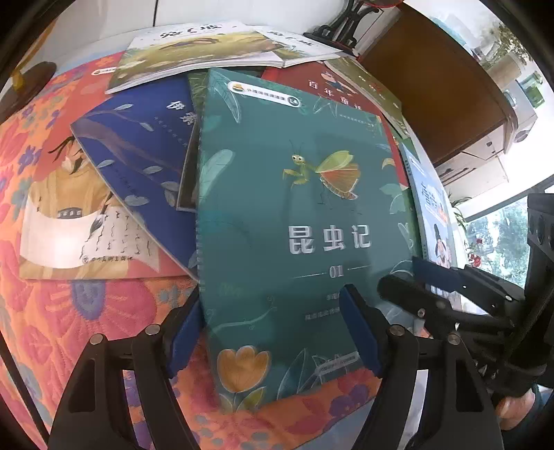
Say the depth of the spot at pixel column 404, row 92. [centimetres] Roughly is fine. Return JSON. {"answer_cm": 35}
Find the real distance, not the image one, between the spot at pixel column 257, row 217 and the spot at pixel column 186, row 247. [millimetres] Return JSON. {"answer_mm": 42}
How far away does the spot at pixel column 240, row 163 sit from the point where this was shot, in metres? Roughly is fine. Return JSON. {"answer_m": 0.11}
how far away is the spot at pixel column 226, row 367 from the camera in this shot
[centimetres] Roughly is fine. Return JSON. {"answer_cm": 9}
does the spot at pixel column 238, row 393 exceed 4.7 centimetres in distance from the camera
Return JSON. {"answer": true}
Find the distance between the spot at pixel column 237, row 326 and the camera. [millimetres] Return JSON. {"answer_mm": 100}
